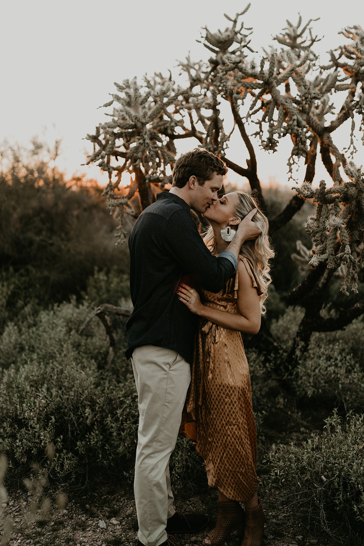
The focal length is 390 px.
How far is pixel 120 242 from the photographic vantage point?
4.07m

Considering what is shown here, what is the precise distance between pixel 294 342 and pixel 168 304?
2.71 meters

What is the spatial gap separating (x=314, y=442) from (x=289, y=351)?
1.71 metres

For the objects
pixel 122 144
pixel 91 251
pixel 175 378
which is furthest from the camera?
pixel 91 251

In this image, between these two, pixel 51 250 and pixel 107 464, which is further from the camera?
pixel 51 250

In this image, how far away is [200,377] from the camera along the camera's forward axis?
2518 mm

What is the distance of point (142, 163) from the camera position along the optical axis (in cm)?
381

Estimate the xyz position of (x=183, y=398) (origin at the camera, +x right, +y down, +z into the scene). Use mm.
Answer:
(6, 760, 2342)

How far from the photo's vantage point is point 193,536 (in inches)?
107

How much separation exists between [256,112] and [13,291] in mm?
5894

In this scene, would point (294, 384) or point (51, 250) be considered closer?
point (294, 384)

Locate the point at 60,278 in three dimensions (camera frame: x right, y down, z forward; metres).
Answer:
(-2.63, 0.12, 8.34)

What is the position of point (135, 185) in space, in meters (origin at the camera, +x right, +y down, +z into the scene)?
(-0.52, -0.98, 4.33)

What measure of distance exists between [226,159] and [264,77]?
3.12 feet

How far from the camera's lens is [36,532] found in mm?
2797

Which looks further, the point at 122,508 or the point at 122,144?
the point at 122,144

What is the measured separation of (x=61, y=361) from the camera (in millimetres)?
4625

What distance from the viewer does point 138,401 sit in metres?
2.34

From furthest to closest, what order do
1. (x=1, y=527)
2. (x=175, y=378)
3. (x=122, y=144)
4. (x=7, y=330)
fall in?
(x=7, y=330), (x=122, y=144), (x=1, y=527), (x=175, y=378)

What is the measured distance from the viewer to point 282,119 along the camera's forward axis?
11.2ft

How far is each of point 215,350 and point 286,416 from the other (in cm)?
217

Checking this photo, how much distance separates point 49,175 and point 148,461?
9931 millimetres

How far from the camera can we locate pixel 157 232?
2191mm
